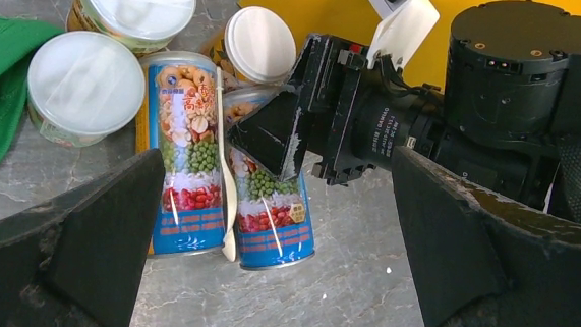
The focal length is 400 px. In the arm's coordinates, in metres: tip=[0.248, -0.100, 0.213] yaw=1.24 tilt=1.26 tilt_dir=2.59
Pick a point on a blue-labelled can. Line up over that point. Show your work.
Blue-labelled can: pixel (177, 118)
Where the gripper would land: (129, 197)
Offset right in the picture ≈ 0.011 m
Offset up in the picture ≈ 0.049 m
Picture right, in the arm's axes = (cos(yaw), sin(yaw)) = (cos(1.24), sin(1.24)) = (0.325, 0.946)
Picture up, in the arm's axes = (-sin(yaw), cos(yaw)) = (-0.946, 0.325)
Move = offset right * picture right + offset up * picture up = 0.011 * (0.325, 0.946) + 0.049 * (-0.946, 0.325) = (-0.043, 0.026) m
Target = tip + move = (0.248, -0.100) + (-0.043, 0.026) = (0.205, -0.074) m
Distance to move = sqrt((-0.043)^2 + 0.026^2) = 0.050 m
Lined up before moving (within 0.02 m)? 0.050 >= 0.02, so no
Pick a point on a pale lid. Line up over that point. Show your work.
Pale lid: pixel (84, 77)
Where the gripper would land: (129, 197)
Offset right in the picture ≈ -0.052 m
Offset up in the picture ≈ 0.065 m
Picture right, in the arm's axes = (cos(yaw), sin(yaw)) = (cos(1.24), sin(1.24)) = (0.325, 0.946)
Picture up, in the arm's axes = (-sin(yaw), cos(yaw)) = (-0.946, 0.325)
Move = offset right * picture right + offset up * picture up = -0.052 * (0.325, 0.946) + 0.065 * (-0.946, 0.325) = (-0.078, -0.028) m
Target = tip + move = (0.248, -0.100) + (-0.078, -0.028) = (0.170, -0.128) m
Distance to move = sqrt((-0.078)^2 + (-0.028)^2) = 0.083 m
Lined up before moving (within 0.02 m)? 0.083 >= 0.02, so no
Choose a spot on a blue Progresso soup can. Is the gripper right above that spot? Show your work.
Blue Progresso soup can: pixel (274, 222)
Where the gripper would land: (129, 197)
Offset right in the picture ≈ 0.097 m
Offset up in the picture ≈ -0.020 m
Picture right, in the arm's axes = (cos(yaw), sin(yaw)) = (cos(1.24), sin(1.24)) = (0.325, 0.946)
Picture up, in the arm's axes = (-sin(yaw), cos(yaw)) = (-0.946, 0.325)
Move = offset right * picture right + offset up * picture up = 0.097 * (0.325, 0.946) + (-0.020) * (-0.946, 0.325) = (0.050, 0.085) m
Target = tip + move = (0.248, -0.100) + (0.050, 0.085) = (0.298, -0.015) m
Distance to move = sqrt(0.050^2 + 0.085^2) = 0.099 m
Lined up (within 0.02 m)? 0.099 >= 0.02, so no
